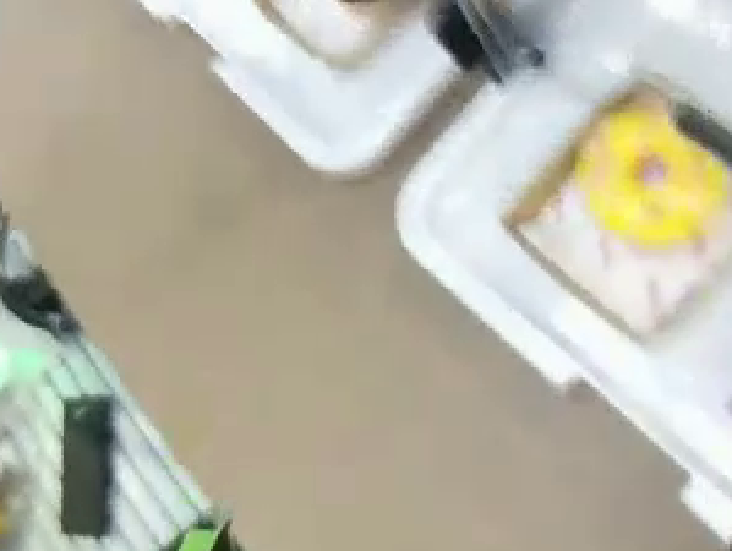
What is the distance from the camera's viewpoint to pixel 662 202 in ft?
1.720

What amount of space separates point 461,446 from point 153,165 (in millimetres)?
377

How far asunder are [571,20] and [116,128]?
42.8 cm

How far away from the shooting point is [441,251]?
59.0 centimetres

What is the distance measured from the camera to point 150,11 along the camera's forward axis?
0.782 m

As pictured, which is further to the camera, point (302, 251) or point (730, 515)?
point (302, 251)

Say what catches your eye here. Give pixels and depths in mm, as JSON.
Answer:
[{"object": "yellow donut", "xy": [649, 179], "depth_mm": 530}]

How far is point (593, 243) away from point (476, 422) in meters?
0.140

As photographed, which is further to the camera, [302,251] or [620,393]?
[302,251]

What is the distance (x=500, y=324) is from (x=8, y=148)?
0.578 meters

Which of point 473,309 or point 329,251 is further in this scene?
point 329,251

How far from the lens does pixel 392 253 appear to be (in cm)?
63.2

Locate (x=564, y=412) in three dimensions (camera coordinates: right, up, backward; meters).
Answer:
(0.125, -0.087, -0.549)

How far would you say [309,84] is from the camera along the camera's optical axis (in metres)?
0.687

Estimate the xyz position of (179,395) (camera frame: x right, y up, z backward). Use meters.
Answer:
(-0.148, -0.094, -0.690)

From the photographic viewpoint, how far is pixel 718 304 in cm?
51.6

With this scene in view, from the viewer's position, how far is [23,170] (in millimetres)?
850

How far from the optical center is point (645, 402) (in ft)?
1.695
